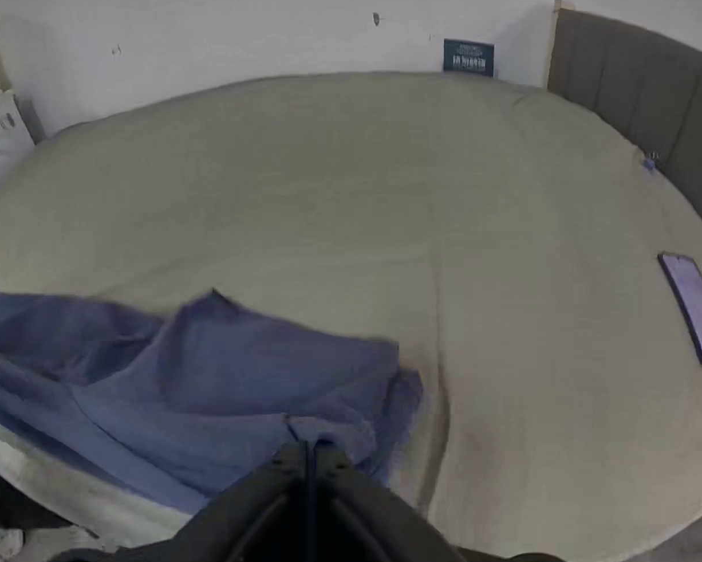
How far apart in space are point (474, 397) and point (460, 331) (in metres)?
0.057

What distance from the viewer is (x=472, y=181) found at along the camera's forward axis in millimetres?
400

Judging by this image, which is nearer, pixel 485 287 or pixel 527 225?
pixel 485 287

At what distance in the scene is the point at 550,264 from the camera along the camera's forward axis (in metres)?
0.297

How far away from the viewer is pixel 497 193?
380mm

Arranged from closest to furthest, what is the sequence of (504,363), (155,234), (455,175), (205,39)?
(504,363) → (155,234) → (455,175) → (205,39)

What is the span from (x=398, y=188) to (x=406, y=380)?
25.0cm

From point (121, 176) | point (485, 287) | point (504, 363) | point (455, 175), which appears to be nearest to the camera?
point (504, 363)

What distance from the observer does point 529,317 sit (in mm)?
259

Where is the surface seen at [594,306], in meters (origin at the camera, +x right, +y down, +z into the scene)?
(0.237, 0.019, 0.261)

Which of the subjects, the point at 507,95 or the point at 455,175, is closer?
the point at 455,175

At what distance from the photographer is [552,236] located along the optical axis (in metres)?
0.324

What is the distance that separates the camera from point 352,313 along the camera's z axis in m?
0.269

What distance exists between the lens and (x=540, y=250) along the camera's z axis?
311mm

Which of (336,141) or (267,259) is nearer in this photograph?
(267,259)

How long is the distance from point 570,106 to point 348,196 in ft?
2.383

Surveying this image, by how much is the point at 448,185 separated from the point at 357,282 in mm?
197

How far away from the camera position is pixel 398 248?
0.319 m

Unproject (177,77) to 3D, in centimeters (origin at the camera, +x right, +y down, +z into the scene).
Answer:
(-62.4, -78.2, 95.5)

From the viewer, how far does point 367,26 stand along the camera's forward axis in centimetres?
86.0

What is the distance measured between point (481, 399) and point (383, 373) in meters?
0.076

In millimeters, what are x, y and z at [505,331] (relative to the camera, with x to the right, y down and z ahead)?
(129, 40, 251)

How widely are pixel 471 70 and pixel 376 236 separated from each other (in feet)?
3.271
